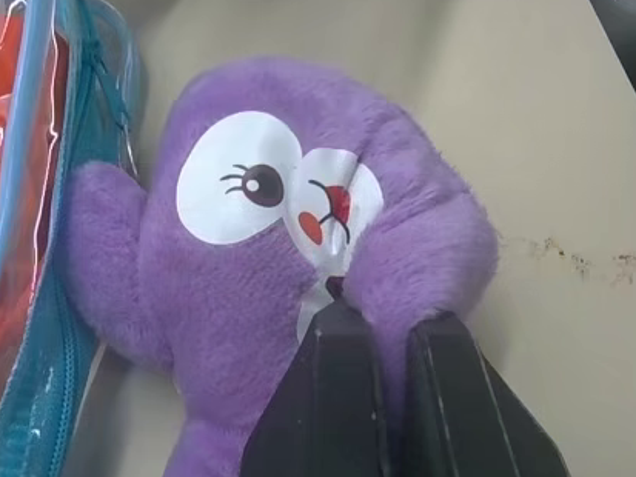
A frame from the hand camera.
The photo places the purple plush toy located at [293, 257] at a depth of 100 mm.
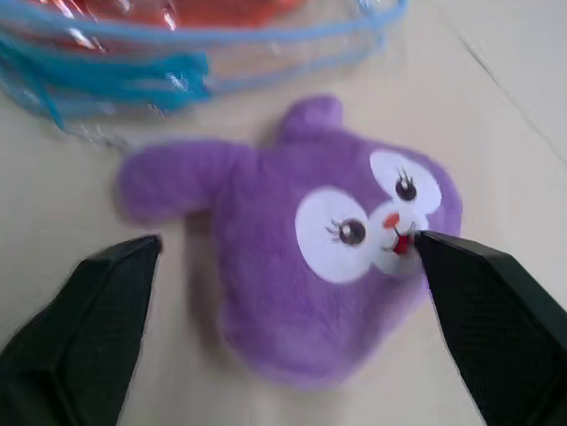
The photo places the small purple plush toy located at [326, 242] at a depth of 107 mm.
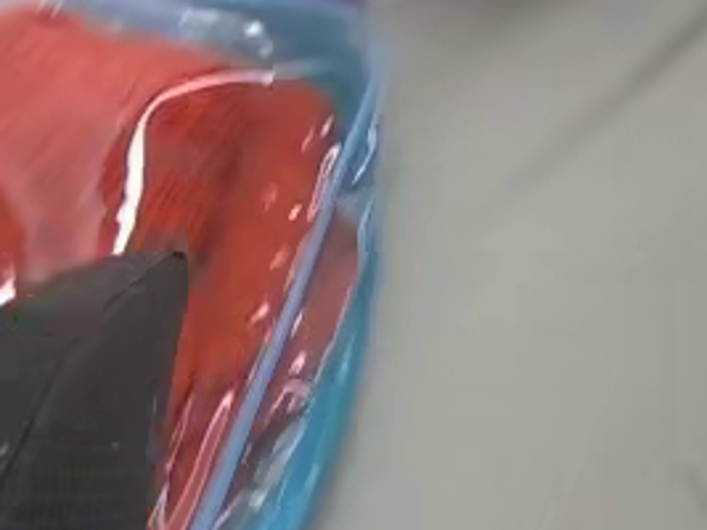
The photo places the pouch located at [350, 117] at a depth of 308 mm.
